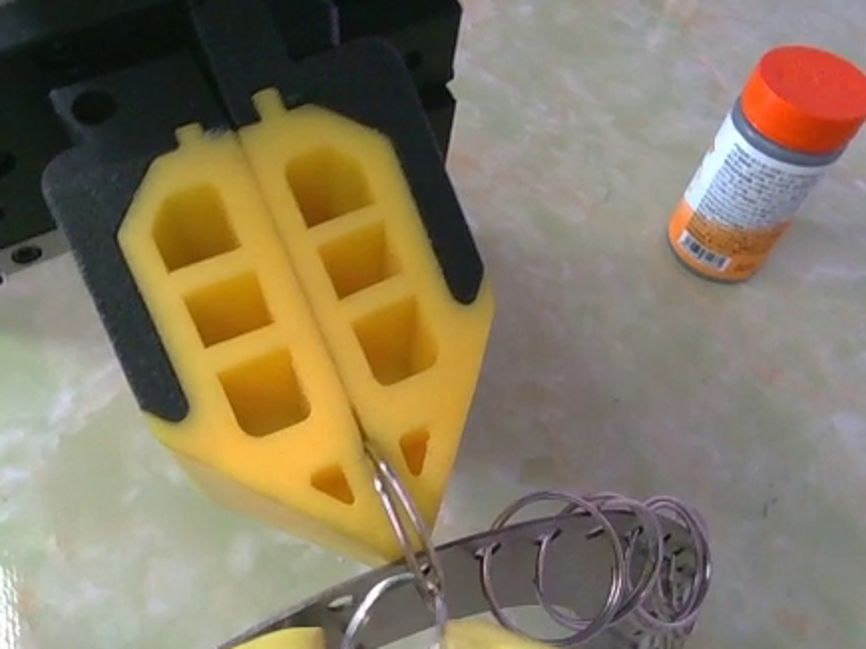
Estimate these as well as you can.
**Question:** To tow the orange-capped bottle at (805, 102) toward the nearer side edge of the picture, do you pull it left? Return JSON.
**Answer:** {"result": "no"}

**Question:** The orange-capped bottle at (805, 102) would fall on which page of a book spread, left or right, if the image is printed mirrored? Return JSON.
**Answer:** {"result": "left"}

